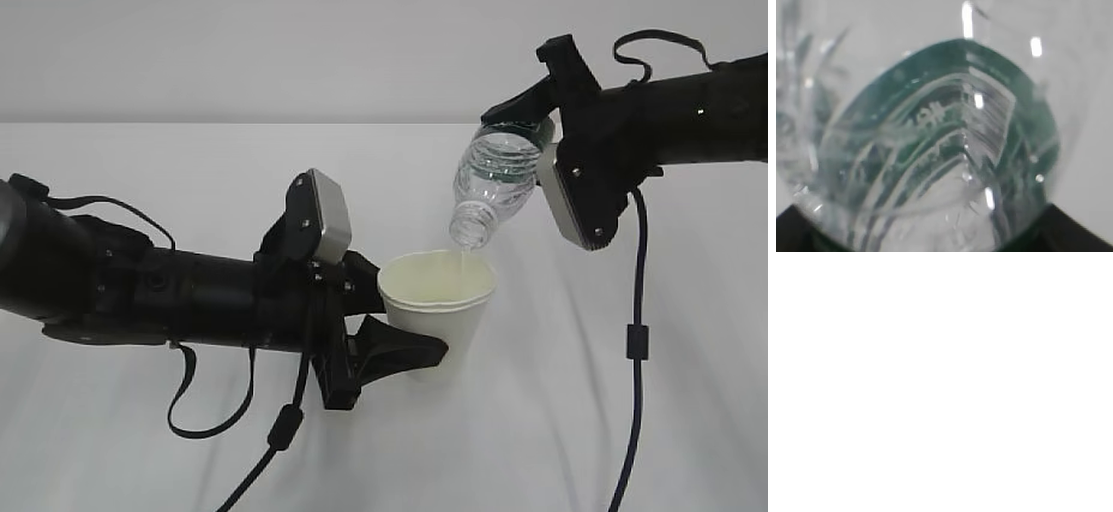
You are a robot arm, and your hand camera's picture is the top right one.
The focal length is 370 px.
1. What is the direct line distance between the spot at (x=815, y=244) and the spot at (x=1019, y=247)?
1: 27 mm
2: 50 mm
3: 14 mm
2
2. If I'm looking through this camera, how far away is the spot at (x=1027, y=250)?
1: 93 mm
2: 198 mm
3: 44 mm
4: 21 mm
1
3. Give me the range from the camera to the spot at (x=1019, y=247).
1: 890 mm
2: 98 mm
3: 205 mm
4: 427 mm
2
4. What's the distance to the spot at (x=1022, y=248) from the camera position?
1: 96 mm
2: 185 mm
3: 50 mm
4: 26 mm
1
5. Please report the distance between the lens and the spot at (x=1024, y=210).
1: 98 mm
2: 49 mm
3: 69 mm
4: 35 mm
1
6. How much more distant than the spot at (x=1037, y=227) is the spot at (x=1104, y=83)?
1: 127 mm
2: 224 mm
2
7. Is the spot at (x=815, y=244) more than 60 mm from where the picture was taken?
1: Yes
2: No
1
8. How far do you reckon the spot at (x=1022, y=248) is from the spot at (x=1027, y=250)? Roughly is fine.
3 mm
